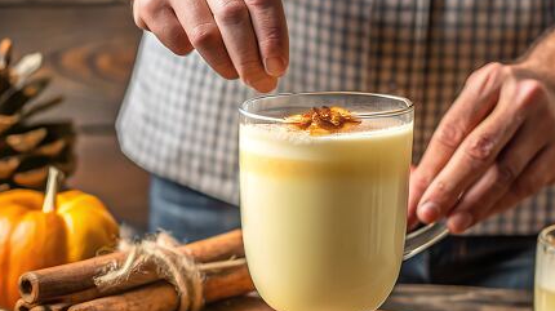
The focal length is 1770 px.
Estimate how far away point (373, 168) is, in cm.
85.0
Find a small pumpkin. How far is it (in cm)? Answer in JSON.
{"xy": [32, 236], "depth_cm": 95.7}
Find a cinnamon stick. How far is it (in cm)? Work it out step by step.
Position in the image: (103, 262)
Opposite edges: (18, 290), (243, 241)
Apparent size = √((243 - 18)² + (290 - 241)²) = 230 px
Actual size ≈ 11.9 cm
Distance = focal length · actual size / apparent size = 1770 · 11.9 / 230 = 91.6 cm
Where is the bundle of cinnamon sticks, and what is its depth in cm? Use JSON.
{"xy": [127, 305], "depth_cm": 91.1}
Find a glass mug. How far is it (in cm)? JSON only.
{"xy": [328, 234], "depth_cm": 85.0}
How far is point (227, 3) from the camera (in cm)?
83.6
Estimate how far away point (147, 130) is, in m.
1.171
